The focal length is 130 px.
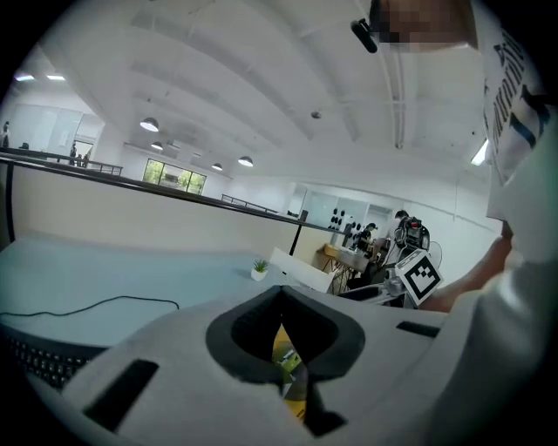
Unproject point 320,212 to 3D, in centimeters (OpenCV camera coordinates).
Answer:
(173.0, -32.9, 521.2)

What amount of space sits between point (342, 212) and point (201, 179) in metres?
6.36

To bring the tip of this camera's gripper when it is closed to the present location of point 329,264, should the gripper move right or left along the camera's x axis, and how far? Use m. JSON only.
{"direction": "right", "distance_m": 0.835}

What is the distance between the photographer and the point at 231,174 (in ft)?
20.86

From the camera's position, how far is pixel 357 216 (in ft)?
14.62

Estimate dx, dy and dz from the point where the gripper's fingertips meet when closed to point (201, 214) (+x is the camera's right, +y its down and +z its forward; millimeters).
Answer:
(-362, -82, 446)

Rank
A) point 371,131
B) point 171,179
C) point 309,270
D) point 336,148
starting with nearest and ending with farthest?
1. point 309,270
2. point 371,131
3. point 336,148
4. point 171,179

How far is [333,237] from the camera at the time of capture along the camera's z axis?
194.3 centimetres

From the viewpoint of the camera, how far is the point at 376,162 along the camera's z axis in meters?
2.66

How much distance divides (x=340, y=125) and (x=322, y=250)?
3.29 meters

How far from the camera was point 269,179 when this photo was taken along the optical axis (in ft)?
16.59

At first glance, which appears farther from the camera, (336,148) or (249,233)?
(336,148)

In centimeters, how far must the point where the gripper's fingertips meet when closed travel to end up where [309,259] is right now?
146.8

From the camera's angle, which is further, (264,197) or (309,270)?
(264,197)

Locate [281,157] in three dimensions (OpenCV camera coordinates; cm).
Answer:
(11.2, -243.9, 469.5)

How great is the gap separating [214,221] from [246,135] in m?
5.13

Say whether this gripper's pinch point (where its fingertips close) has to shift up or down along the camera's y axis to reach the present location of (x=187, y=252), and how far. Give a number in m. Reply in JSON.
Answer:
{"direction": "down", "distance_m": 0.093}

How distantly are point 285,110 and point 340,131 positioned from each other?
5.282 ft

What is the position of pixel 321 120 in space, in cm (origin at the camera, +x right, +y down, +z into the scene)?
(116.5, -272.6, 293.7)

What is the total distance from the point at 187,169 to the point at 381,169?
23.205 ft

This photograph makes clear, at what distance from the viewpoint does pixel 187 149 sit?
4612mm

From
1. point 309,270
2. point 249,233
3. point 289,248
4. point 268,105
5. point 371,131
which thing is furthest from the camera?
point 268,105

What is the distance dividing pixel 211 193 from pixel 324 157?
5.10m

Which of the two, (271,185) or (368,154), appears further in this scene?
(271,185)

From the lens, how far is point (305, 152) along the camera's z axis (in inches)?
159.46

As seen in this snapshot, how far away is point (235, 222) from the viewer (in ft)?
2.31

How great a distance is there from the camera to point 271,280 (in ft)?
1.84
